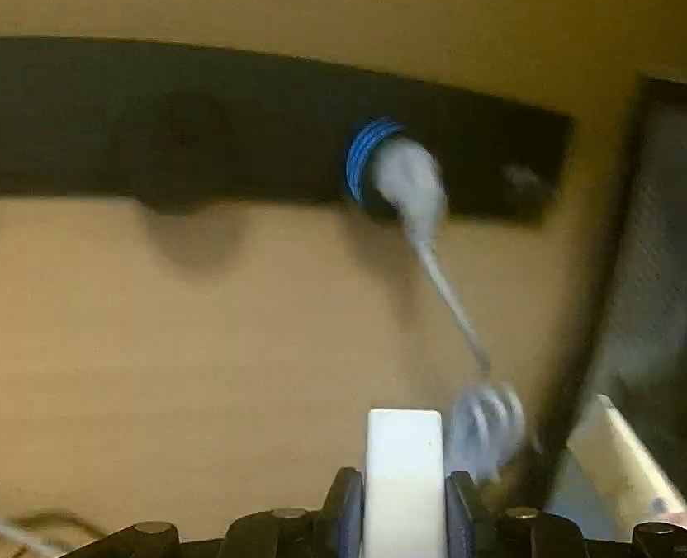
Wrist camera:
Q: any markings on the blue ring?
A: Yes, it has thin dark curved lines running along it.
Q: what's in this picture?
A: A blurry wrist-camera view of a gripper holding a white rectangular object, with a long dark strip behind it that has a pale plug and cord attached, against a tan surface.
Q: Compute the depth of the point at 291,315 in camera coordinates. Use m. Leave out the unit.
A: 0.408
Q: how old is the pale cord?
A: Can't tell its age from a photo.
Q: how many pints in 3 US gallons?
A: 3 US gallons is 24 US pints.
